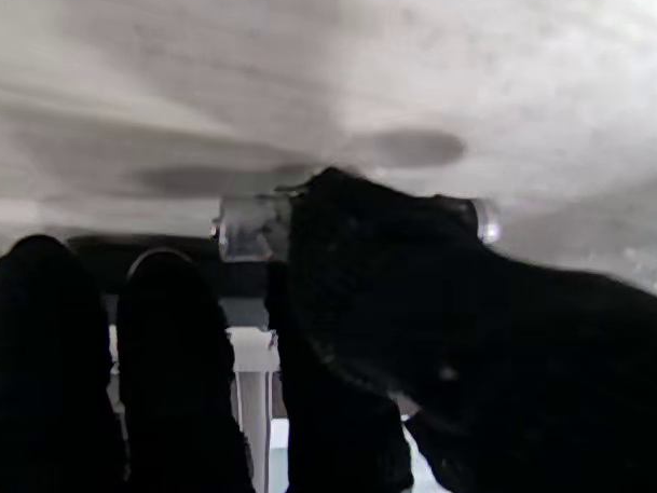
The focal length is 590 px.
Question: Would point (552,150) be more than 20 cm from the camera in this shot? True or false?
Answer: false

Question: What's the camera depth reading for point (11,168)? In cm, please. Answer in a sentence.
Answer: Point (11,168) is at a depth of 8 cm.

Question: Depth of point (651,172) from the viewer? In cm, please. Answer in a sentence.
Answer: Point (651,172) is at a depth of 11 cm.

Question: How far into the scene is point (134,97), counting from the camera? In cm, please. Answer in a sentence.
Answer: Point (134,97) is at a depth of 7 cm.

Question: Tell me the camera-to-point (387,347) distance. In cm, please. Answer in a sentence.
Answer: In camera coordinates, point (387,347) has a depth of 6 cm.

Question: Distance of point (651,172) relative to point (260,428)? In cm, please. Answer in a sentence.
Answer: Measured point to point, point (260,428) and point (651,172) are 47 cm apart.

